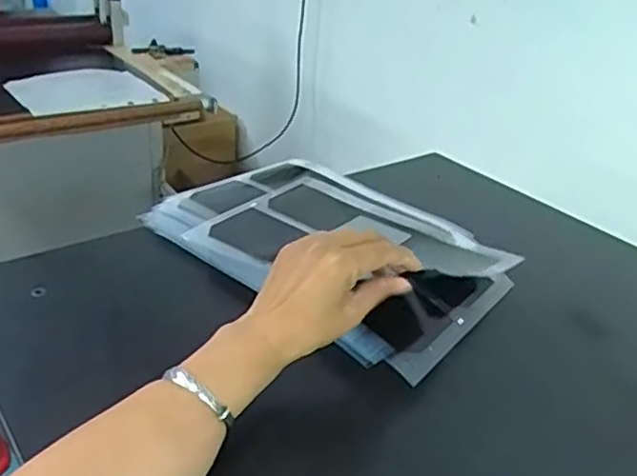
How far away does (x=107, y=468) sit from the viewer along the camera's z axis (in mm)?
341

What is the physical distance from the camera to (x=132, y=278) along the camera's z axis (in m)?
0.601

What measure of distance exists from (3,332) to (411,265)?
1.131 feet

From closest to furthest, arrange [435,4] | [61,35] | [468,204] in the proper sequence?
[468,204] < [61,35] < [435,4]

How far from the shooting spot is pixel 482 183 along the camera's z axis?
960 millimetres

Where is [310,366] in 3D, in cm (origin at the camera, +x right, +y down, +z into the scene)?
(-0.7, 10.5, 51.1)

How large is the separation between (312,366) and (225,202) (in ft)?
0.915

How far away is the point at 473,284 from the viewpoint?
0.635 m

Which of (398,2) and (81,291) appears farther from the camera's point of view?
(398,2)

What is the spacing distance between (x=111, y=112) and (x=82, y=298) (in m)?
0.633

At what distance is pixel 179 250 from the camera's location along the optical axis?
25.05 inches

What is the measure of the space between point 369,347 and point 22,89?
908mm

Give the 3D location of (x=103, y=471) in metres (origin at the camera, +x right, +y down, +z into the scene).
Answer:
(-0.116, 0.126, 0.339)

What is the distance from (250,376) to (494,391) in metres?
0.221

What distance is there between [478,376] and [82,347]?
354 mm

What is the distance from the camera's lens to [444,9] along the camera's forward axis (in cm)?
147.3

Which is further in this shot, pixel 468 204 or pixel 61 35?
pixel 61 35

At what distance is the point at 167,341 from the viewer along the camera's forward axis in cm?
61.7

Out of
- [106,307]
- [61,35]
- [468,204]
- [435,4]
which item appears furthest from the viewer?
[435,4]

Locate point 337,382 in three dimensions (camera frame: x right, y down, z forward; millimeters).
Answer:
(15, 118, 512)

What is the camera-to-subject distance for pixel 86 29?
1361 millimetres

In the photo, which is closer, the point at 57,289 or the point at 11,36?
the point at 57,289

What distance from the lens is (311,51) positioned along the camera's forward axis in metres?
1.577
